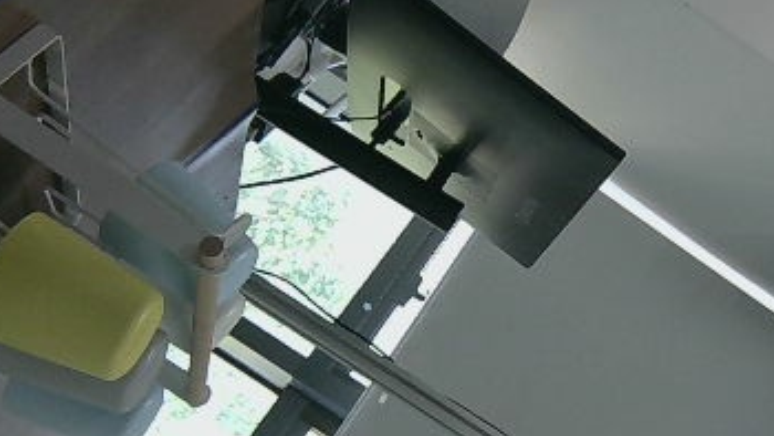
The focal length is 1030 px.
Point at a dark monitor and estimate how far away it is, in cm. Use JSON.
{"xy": [438, 105], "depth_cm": 111.2}
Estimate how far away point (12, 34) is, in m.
0.59
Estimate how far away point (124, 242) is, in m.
0.67
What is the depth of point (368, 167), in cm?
119.1
